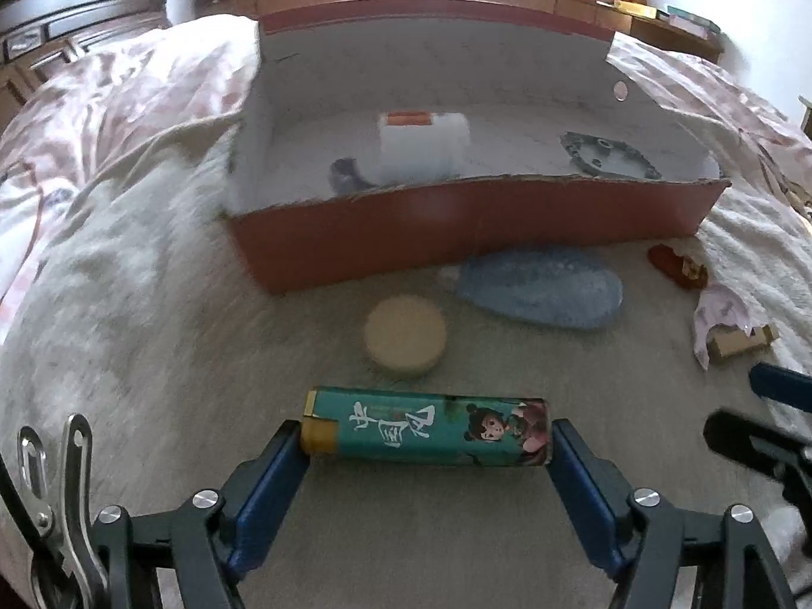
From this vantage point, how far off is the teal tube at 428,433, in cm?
Somewhere near 10.7 cm.
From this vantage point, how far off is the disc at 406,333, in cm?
Somewhere near 13.5 cm.
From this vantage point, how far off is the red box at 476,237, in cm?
Somewhere near 15.2 cm.
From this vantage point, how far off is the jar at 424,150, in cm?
Somewhere near 16.0 cm.
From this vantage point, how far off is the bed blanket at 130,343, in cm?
Somewhere near 13.1 cm.
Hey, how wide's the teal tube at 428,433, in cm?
Close to 2.2 cm.
